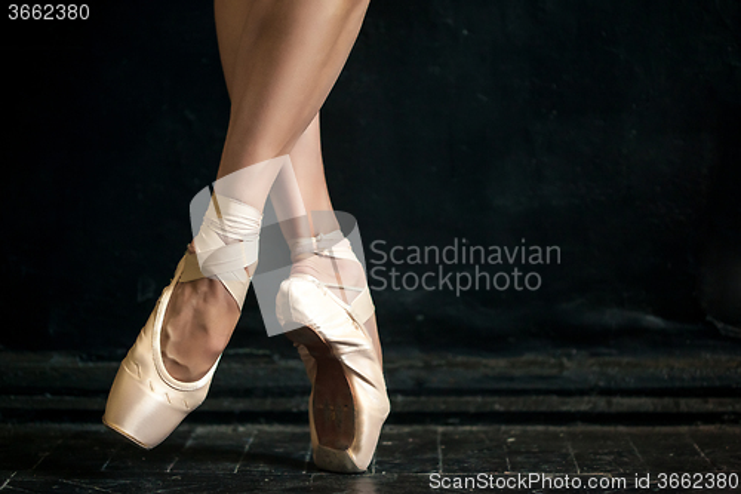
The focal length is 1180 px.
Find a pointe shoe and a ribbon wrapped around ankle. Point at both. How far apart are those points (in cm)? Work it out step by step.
Pointe shoe: pixel (144, 364), depth ≈ 122.5 cm
Ribbon wrapped around ankle: pixel (227, 245), depth ≈ 121.0 cm
Gap in the image plane ≈ 15.1 cm
Depth gap = 122.5 - 121.0 = 1.5 cm
Straight-line distance = √(gap in the image plane² + depth gap²) = √(15.1² + 1.5²) = 15.2 cm
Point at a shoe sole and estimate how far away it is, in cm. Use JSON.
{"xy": [328, 393], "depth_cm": 133.9}
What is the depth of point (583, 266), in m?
1.598
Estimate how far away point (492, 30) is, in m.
1.569
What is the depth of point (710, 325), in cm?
158.9
